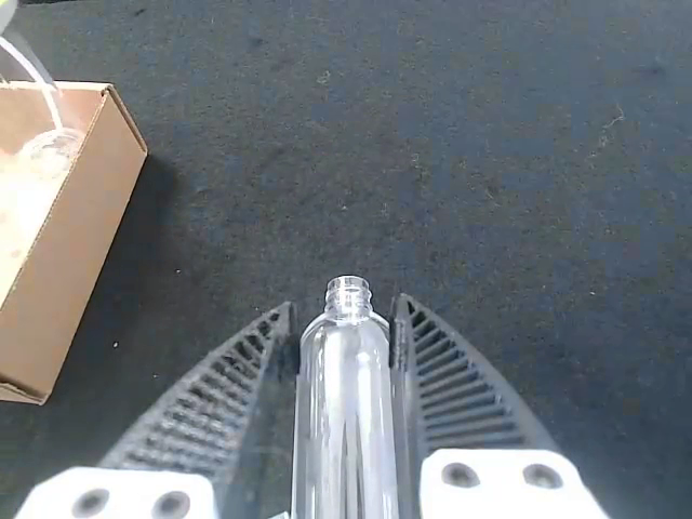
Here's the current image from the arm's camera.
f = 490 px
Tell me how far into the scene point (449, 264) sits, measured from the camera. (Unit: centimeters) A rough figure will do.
24 cm
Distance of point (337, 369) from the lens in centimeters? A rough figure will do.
13 cm
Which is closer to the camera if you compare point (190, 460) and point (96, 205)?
point (190, 460)
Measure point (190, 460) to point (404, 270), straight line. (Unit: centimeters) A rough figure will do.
17 cm
